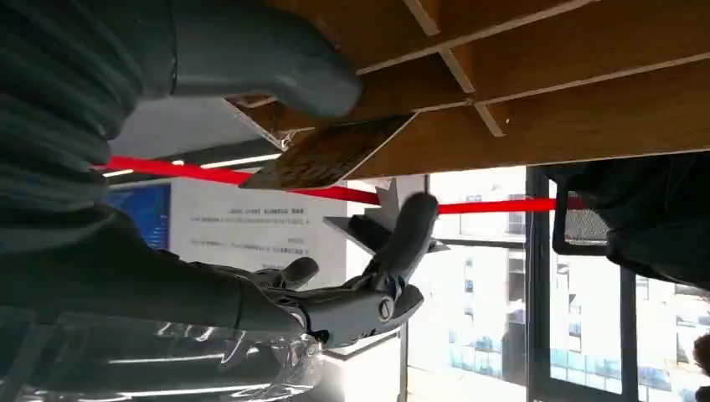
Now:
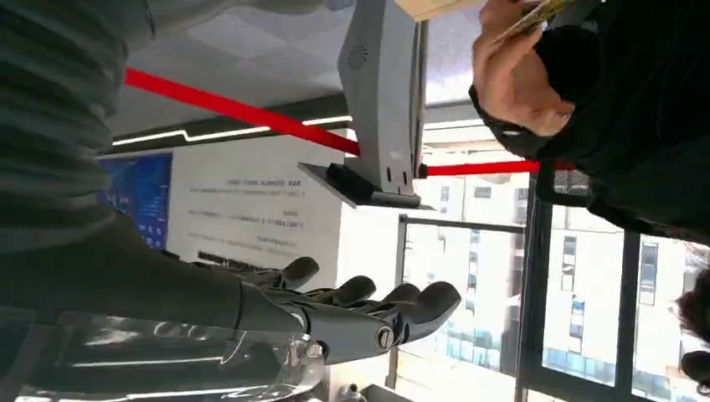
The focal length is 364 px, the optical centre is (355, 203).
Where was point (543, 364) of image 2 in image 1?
[551, 372]
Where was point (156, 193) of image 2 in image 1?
[156, 223]
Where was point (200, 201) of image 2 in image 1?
[202, 230]
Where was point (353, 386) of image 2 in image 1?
out of view
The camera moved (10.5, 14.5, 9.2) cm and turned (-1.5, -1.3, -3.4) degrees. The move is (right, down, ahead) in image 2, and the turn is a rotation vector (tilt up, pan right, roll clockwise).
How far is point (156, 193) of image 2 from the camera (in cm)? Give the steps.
Match in image 1: (156, 223)
Lens distortion: small
With the camera's turn undone = (156, 223) rotated by (1.5, 1.3, 3.4) degrees = (166, 202)
Parallax in x = 166 - 156 = 10 px
Pixels from centre = 166 - 355 = -189 px
Depth = (focal length · move right - pixels from centre · move ahead) / parallax = (364 · 10.5 - (-189) · 9.2) / 10 = (3822 - (-1738.8)) / 10 = 5560.8 / 10 = 556.1 cm
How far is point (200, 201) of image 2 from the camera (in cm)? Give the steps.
Match in image 1: (202, 230)
Lens distortion: small
With the camera's turn undone = (202, 230) rotated by (1.5, 1.3, 3.4) degrees = (211, 211)
Parallax in x = 211 - 200 = 11 px
Pixels from centre = 211 - 355 = -144 px
Depth = (focal length · move right - pixels from centre · move ahead) / parallax = (364 · 10.5 - (-144) · 9.2) / 11 = (3822 - (-1324.8)) / 11 = 5146.8 / 11 = 467.9 cm
